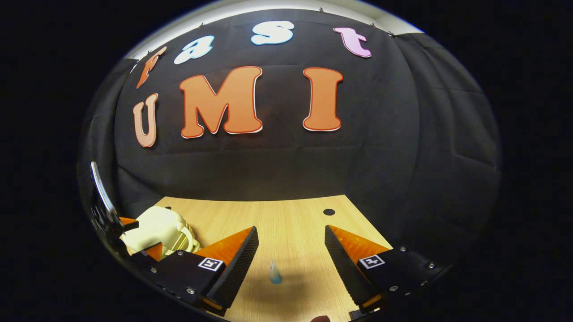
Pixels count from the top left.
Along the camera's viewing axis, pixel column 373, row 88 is 46.6 cm out.
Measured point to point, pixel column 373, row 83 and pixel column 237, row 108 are 59.1 cm apart.
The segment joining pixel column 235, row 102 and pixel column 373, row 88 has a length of 58.5 cm.
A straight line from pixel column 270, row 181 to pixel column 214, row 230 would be 33.7 cm long.
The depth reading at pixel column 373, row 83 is 45.5 cm.
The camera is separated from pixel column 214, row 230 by 44.9 cm.
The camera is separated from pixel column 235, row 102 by 45.5 cm.
